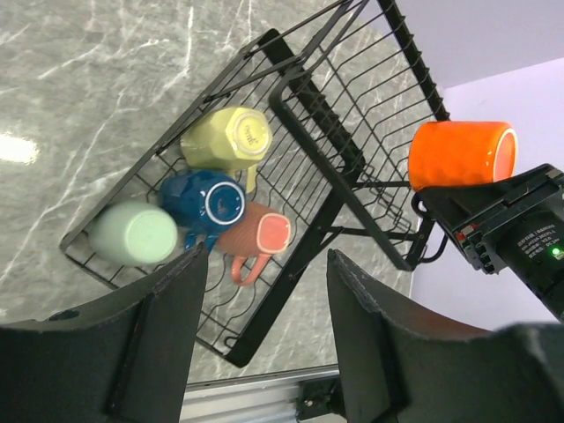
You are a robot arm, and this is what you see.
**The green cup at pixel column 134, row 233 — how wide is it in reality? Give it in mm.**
roughly 68 millimetres

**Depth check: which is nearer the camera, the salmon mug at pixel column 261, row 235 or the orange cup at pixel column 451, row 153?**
The orange cup is closer to the camera.

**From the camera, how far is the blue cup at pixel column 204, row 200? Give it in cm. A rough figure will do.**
Estimated at 36 centimetres.

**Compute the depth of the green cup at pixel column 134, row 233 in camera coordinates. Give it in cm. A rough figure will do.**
I'd say 32 centimetres.

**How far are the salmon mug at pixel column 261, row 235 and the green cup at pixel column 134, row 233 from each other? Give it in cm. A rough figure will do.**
Best guess: 15 centimetres.

